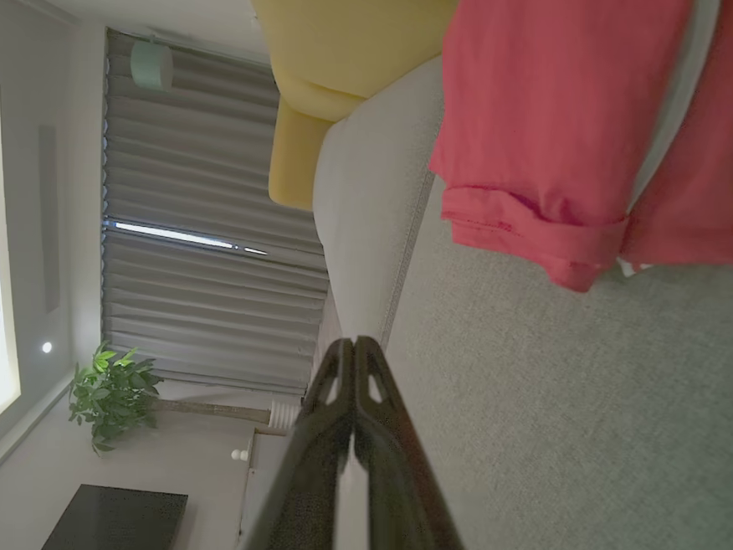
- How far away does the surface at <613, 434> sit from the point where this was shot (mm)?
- Approx. 146 millimeters
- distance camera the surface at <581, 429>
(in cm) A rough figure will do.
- Approx. 16 centimeters
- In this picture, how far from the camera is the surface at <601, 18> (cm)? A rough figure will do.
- Approx. 13 centimeters
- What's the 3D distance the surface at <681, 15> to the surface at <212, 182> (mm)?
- Approx. 3691 millimeters
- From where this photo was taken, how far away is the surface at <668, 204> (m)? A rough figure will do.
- Approx. 0.13 meters
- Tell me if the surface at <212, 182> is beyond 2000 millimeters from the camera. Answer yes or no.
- Yes
